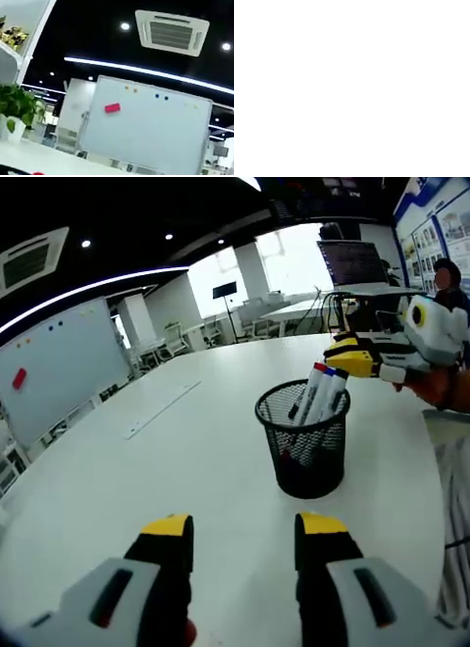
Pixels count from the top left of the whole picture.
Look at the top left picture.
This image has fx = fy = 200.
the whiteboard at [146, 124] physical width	23 inches
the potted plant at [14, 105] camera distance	35 inches
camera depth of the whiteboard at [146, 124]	55 inches
